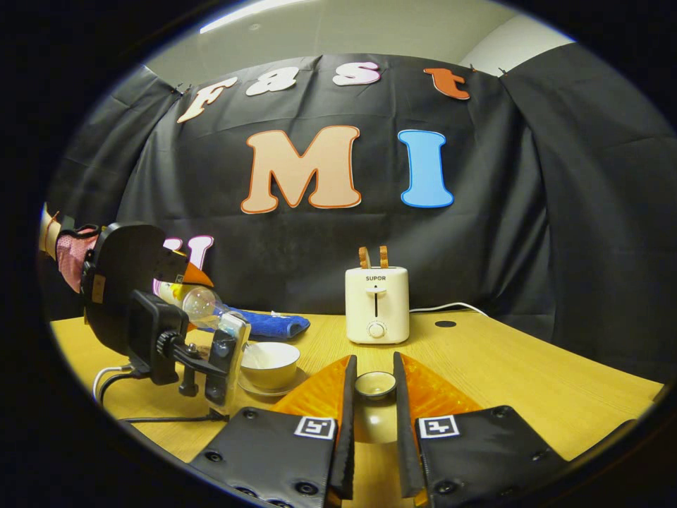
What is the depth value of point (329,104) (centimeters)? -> Close to 69.4 cm.
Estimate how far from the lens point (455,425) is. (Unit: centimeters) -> Its depth is about 5.1 cm.
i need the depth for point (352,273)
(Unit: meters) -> 0.483 m or so.
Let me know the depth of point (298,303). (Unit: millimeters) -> I'd estimate 774 mm.
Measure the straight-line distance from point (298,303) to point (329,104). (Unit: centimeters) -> About 85.6 cm apart.
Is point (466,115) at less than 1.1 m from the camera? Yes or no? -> Yes.
